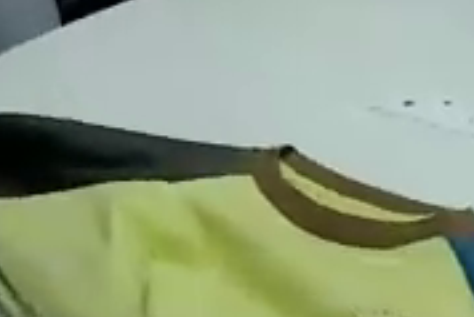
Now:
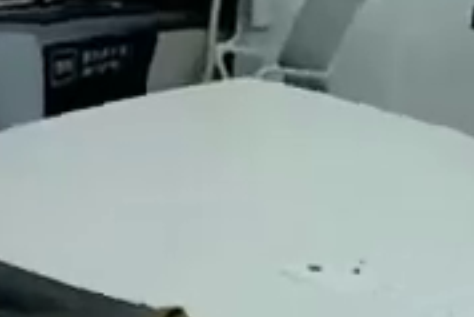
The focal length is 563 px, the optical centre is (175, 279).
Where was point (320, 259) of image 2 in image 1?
[410, 95]
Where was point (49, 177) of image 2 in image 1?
[108, 62]
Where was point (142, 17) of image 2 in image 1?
out of view
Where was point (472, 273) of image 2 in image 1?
out of view
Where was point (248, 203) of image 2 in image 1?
[317, 57]
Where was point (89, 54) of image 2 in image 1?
out of view
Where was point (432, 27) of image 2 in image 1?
out of view
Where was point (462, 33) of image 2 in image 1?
out of view
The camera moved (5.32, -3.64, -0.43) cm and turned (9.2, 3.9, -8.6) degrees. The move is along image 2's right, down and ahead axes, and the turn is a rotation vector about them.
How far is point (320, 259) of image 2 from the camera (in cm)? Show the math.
In image 1: (410, 95)
Lens distortion: too large to triangulate
Depth ≈ 43.9 cm
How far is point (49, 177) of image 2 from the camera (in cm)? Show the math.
In image 1: (108, 62)
Lens distortion: too large to triangulate
Depth ≈ 56.7 cm
